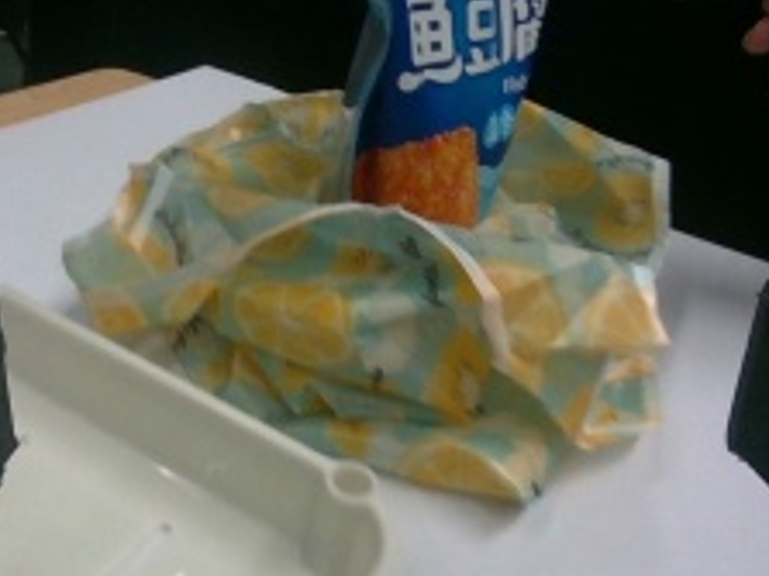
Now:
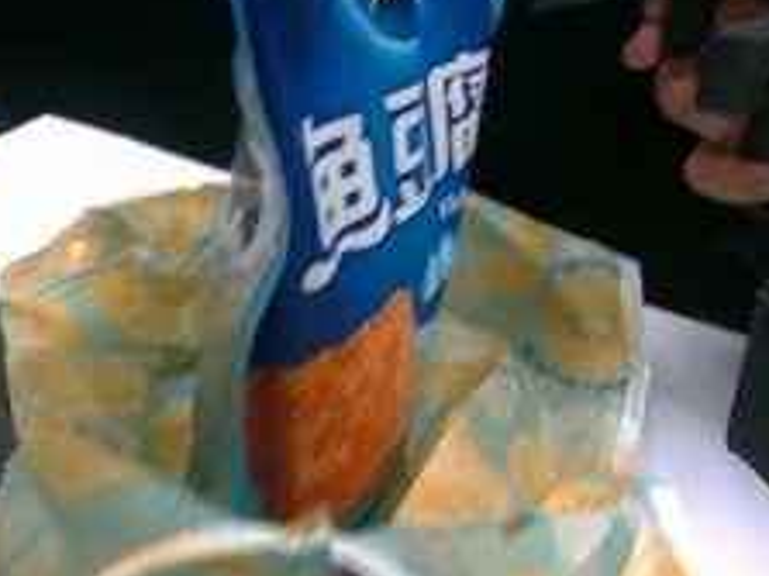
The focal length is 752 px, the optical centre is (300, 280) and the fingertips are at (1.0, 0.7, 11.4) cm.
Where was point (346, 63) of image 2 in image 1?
out of view
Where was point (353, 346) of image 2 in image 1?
[429, 147]
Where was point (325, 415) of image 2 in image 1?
[407, 197]
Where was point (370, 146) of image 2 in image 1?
[451, 15]
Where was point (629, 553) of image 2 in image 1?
[604, 280]
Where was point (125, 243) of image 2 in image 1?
[272, 126]
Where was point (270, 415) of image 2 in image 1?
[371, 188]
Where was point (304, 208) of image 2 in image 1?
[401, 33]
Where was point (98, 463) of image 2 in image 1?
[257, 197]
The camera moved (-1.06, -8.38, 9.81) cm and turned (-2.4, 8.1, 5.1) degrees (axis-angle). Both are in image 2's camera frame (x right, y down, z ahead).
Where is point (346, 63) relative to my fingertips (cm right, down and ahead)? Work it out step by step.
In image 1: out of view, so can't triangulate
Depth by eye ~ 17.5 cm
Right of the camera = (x - centre x) * depth / focal length = (346 - 300) * 17.5 / 752 = 1.1 cm
Down from the camera = (y - centre y) * depth / focal length = (63 - 280) * 17.5 / 752 = -5.0 cm
From the fingertips = (right, down, depth) - fingertips = (1.1, -5.0, 17.5) - (1.0, 0.7, 11.4) = (0.1, -5.7, 6.1) cm
Is that point where the fingertips would close? no
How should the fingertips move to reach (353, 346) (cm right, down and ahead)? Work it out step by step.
In image 1: (429, 147)
Lens distortion: small
With the camera's turn undone = (429, 147) rotated by (2.4, -8.1, -5.1) degrees = (309, 110)
Parallax in y = 110 - 346 = -236 px
Pixels from centre = 110 - 280 = -170 px
Depth = (focal length * move down - pixels from centre * move ahead) / parallax = (752 * (-8.38) - (-170) * 9.81) / (-236) = (-6301.76 - (-1667.7)) / (-236) = -4634.06 / (-236) = 19.6 cm
Right of the camera = (x - centre x) * depth / focal length = (353 - 300) * 19.6 / 752 = 1.4 cm
Down from the camera = (y - centre y) * depth / focal length = (346 - 280) * 19.6 / 752 = 1.7 cm
From the fingertips = (right, down, depth) - fingertips = (1.4, 1.7, 19.6) - (1.0, 0.7, 11.4) = (0.4, 1.0, 8.2) cm
Is that point where the fingertips would close? no
